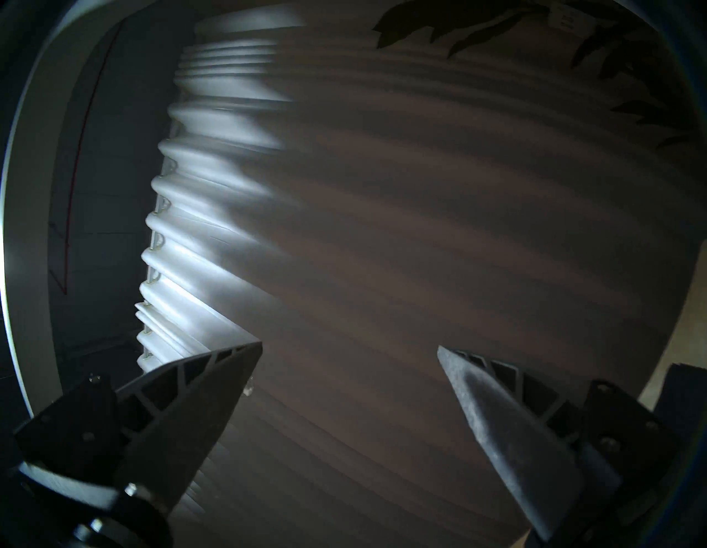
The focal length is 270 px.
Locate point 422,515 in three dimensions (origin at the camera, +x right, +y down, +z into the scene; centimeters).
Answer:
(31.5, 105.1, 99.4)

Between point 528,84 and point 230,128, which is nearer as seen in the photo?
point 528,84

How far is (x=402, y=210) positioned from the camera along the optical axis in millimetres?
910

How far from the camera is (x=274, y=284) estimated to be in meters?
1.197

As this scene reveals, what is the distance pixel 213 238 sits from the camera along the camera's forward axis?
1341 millimetres

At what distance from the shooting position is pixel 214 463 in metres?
1.511

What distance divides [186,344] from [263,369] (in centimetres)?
56.7

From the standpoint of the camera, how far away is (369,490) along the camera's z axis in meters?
1.082

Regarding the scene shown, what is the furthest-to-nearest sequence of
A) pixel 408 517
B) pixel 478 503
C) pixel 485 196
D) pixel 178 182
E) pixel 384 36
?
1. pixel 178 182
2. pixel 408 517
3. pixel 478 503
4. pixel 485 196
5. pixel 384 36

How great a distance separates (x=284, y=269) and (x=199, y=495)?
76.42 inches

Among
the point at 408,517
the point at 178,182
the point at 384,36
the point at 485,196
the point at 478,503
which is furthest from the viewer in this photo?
the point at 178,182

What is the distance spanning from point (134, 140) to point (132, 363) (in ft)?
9.907

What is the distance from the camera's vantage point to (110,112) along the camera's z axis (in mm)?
1326

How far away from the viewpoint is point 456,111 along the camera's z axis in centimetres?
80.7

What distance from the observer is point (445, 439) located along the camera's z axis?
939mm

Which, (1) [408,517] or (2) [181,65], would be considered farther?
(2) [181,65]

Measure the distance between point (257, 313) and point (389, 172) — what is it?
0.857m

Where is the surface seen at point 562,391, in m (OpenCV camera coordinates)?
(0.055, 0.031, 0.061)

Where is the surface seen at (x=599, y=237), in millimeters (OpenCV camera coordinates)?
(743, -103, 684)

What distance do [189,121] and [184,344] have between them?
4.173 feet

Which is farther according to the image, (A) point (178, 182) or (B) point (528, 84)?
(A) point (178, 182)

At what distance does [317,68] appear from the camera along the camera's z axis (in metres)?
0.985

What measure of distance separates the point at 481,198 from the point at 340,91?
0.652 m
